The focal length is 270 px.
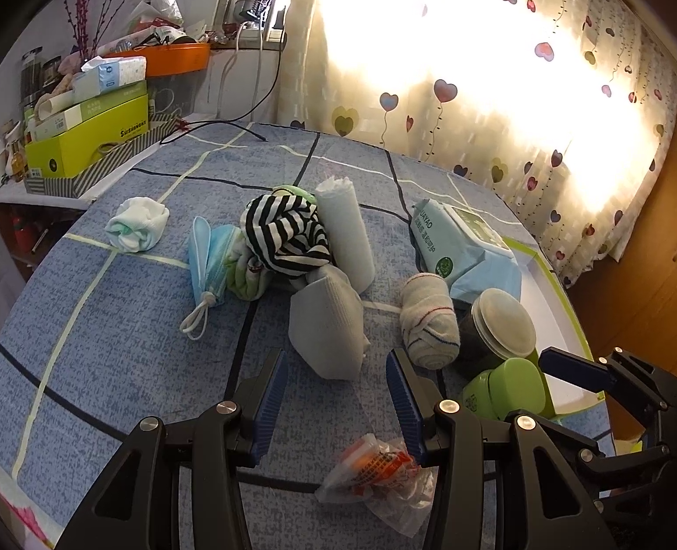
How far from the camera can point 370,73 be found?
490 millimetres

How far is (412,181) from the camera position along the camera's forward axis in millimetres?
481

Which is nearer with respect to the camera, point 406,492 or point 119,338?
point 406,492

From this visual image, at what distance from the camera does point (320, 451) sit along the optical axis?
0.475 feet

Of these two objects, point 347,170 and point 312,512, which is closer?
point 312,512

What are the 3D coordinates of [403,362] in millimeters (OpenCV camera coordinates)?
(27, 36, 104)

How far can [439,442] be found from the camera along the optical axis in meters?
0.065

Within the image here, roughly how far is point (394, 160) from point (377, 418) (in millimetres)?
520

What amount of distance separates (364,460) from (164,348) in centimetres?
15.6

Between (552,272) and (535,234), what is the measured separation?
58.2cm

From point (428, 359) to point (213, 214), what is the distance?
0.863 ft

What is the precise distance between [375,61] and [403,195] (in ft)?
1.215

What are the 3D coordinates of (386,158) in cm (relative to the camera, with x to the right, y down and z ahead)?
(10.6, -25.4, 54.4)

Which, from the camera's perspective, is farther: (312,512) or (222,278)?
(222,278)

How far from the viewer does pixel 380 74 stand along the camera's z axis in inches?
19.43

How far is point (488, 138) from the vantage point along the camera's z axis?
0.593 meters

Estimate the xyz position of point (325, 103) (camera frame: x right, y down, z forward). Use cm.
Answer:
(-3.0, -41.0, 54.7)

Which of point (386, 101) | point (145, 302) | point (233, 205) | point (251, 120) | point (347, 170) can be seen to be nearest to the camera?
point (145, 302)

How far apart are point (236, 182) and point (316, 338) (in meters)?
0.264

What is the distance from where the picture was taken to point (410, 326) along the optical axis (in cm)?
20.2

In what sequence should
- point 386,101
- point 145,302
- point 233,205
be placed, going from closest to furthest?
point 145,302, point 233,205, point 386,101

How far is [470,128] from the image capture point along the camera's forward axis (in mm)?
573

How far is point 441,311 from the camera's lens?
197 millimetres
